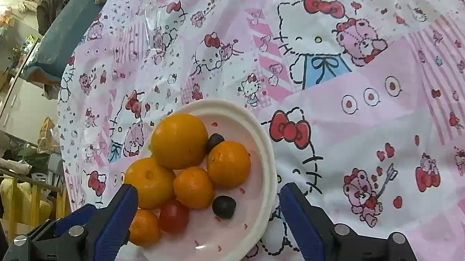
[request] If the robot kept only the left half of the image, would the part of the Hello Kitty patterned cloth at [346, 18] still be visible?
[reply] No
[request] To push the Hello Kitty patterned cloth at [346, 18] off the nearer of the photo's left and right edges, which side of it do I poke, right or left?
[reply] Left
